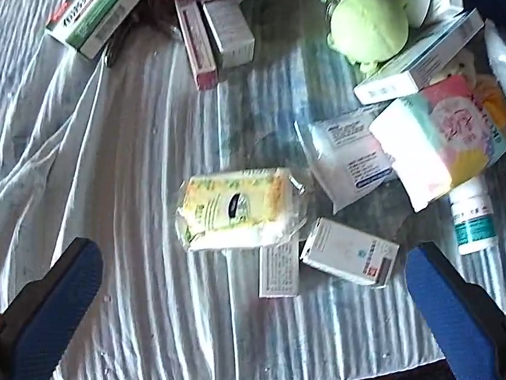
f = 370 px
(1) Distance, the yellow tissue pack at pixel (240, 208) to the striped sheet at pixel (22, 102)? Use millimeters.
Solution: 229
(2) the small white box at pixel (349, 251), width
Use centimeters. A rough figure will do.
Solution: 3
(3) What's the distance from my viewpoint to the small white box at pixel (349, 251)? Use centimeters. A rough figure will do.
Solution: 24
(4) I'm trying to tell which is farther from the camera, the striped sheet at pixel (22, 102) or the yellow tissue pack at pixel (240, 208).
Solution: striped sheet
